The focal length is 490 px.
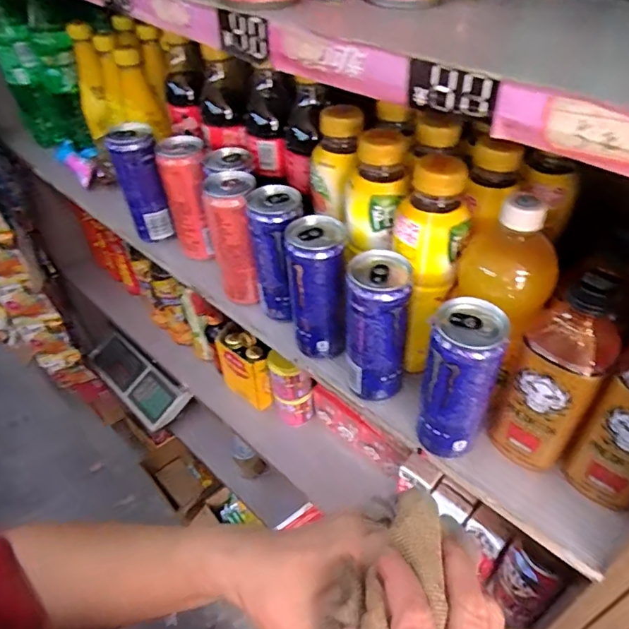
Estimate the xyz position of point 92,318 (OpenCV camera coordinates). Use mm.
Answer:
(-581, 12, 1344)

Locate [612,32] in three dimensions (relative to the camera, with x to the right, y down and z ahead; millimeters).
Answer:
(227, -214, 362)

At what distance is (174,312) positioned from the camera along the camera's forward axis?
0.947 m

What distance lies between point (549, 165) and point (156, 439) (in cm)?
135.6

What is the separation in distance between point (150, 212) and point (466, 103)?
0.513 meters

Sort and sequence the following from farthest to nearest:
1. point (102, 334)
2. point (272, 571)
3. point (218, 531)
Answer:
point (102, 334) > point (218, 531) > point (272, 571)

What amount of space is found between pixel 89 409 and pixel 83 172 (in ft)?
3.229

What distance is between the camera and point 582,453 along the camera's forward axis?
0.377 metres

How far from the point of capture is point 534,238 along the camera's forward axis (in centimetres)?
36.0

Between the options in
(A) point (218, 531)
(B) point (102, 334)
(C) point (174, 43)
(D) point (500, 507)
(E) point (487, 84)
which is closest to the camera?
(E) point (487, 84)

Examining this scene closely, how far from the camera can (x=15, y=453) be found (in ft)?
5.921

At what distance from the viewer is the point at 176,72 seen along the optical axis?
0.637m

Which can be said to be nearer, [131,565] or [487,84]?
[487,84]

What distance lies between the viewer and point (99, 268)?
4.151ft

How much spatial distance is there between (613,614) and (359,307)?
31.3 centimetres

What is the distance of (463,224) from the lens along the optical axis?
0.392 metres

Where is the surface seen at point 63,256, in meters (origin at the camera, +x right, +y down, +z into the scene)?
(-0.609, -0.140, 1.255)

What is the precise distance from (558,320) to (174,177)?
0.457 m

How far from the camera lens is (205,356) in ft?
3.113

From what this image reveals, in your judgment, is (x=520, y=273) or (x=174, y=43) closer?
(x=520, y=273)

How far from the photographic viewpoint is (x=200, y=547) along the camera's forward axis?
0.309 m

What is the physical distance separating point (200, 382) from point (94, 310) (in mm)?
347
